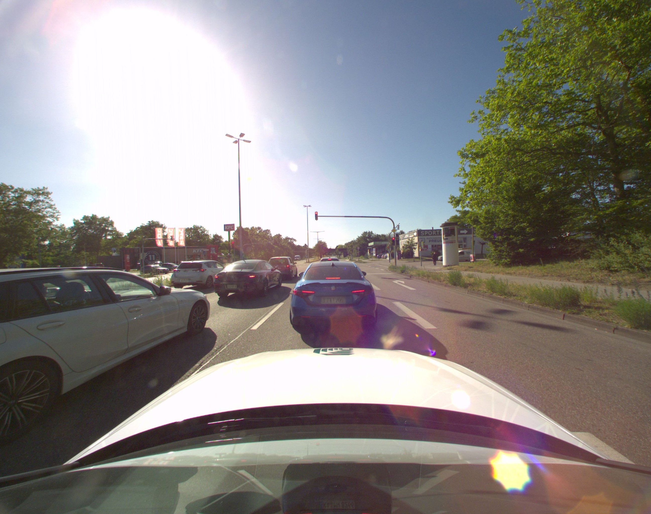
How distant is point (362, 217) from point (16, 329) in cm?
2393

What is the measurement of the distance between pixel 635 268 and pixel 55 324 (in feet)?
49.3

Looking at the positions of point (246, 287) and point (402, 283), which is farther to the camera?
point (402, 283)

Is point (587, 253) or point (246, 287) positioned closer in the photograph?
point (246, 287)

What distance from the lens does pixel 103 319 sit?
9.54 feet

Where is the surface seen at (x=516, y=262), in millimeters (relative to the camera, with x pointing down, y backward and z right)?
(414, -14880, 11383)

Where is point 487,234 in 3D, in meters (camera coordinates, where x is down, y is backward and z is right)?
(-1.41, -16.06, 10.39)

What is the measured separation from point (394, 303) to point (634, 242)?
928 centimetres

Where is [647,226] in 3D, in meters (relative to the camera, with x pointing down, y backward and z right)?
(-1.07, -8.90, 11.61)

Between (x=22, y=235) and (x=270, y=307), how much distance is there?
2642cm

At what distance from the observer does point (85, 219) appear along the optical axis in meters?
76.0

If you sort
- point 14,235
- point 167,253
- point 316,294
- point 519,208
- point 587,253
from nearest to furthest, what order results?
point 316,294 → point 587,253 → point 519,208 → point 14,235 → point 167,253

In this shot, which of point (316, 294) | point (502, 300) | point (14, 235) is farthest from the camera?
point (14, 235)

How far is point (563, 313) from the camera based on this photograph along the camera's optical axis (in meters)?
5.74

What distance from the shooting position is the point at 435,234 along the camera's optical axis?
5485cm

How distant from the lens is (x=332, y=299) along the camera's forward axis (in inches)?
185

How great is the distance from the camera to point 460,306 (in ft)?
23.9

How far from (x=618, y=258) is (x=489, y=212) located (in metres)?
7.33

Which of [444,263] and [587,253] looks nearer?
[587,253]

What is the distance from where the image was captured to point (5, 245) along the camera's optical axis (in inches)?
752

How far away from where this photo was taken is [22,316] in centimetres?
228

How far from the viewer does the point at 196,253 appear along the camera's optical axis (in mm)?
73935

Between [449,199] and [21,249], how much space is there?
38040 millimetres
